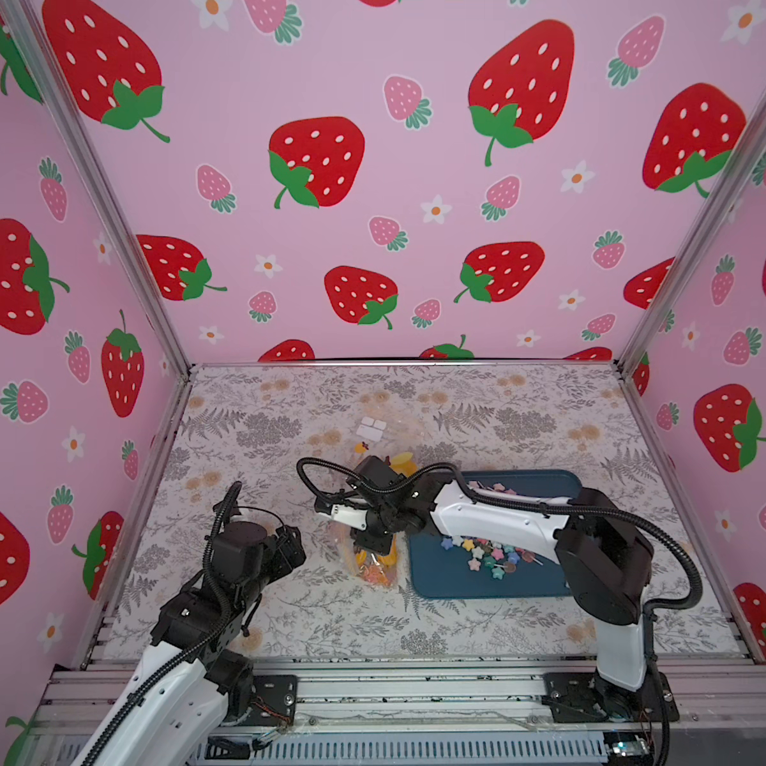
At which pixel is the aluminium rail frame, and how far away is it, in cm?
(336, 698), 77.2 cm
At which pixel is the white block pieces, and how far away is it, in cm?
(369, 428), 106.7 cm
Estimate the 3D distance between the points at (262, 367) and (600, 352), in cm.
91.8
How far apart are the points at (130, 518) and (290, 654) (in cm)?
48.0
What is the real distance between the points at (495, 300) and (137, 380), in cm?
86.3
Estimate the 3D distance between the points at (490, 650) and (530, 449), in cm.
45.3
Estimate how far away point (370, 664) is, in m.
0.823
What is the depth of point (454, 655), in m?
0.808
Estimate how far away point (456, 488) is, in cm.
63.6
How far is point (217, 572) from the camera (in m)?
0.595
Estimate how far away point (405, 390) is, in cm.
119.7
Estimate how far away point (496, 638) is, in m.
0.821
